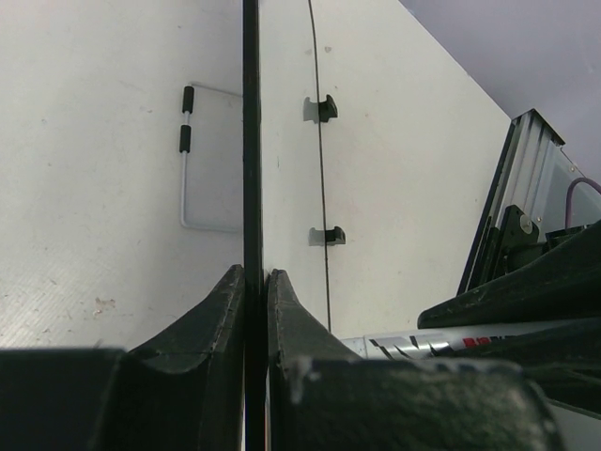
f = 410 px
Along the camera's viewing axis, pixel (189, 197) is 38.4 cm out.
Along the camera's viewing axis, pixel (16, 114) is 32.2 cm out.
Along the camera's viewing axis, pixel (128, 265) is 34.2 cm out.
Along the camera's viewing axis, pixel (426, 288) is 51.5 cm out.
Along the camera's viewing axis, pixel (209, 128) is 41.1 cm out.
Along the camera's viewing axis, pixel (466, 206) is 58.9 cm out.
